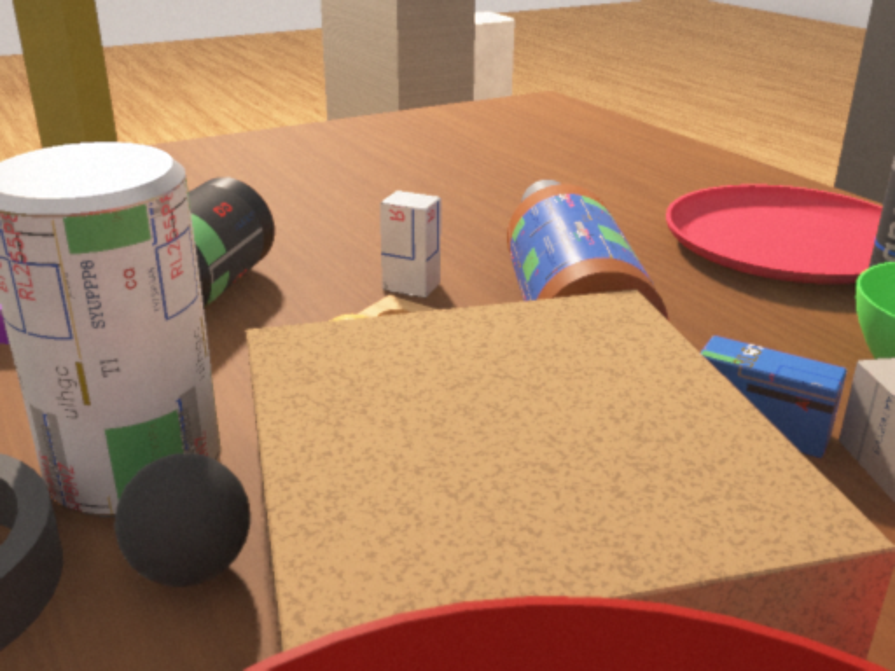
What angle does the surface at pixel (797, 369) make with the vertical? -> Approx. 89 degrees.
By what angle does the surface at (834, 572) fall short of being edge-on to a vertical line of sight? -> Approx. 0 degrees.
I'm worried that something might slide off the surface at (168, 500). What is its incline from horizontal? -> Approx. 36 degrees.
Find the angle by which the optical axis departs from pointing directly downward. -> Approx. 62 degrees.
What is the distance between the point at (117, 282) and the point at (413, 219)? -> Approx. 0.214 m.
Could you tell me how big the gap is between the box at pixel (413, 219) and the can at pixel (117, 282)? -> Approx. 0.156 m.
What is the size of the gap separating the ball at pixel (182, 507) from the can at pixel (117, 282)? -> Approx. 0.012 m.
